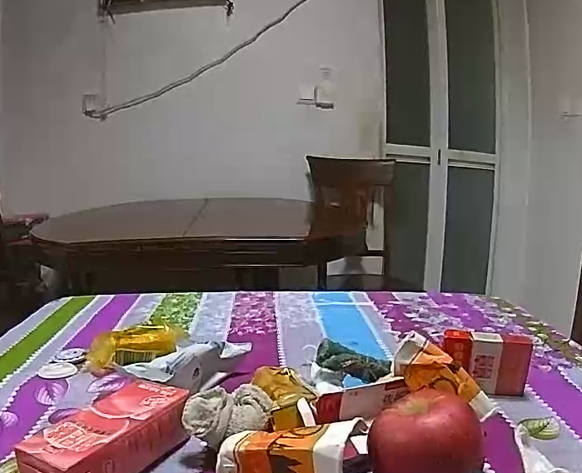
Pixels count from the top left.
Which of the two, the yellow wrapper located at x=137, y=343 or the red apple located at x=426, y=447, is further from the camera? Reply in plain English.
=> Of the yellow wrapper located at x=137, y=343 and the red apple located at x=426, y=447, the one with the larger depth is the yellow wrapper.
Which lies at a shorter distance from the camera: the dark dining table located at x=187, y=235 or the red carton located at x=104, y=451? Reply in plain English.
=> Comparing how far the dark dining table located at x=187, y=235 and the red carton located at x=104, y=451 are from the camera, the nearer is the red carton.
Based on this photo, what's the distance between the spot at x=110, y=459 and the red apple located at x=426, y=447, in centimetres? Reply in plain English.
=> The distance separating the spot at x=110, y=459 and the red apple located at x=426, y=447 is roughly 19.1 centimetres.
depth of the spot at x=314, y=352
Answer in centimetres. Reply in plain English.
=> Along the camera's viewing axis, the spot at x=314, y=352 is 54.5 centimetres out.
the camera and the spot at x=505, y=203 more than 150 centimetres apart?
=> Yep
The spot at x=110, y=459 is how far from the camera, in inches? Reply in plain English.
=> The camera is separated from the spot at x=110, y=459 by 10.9 inches.
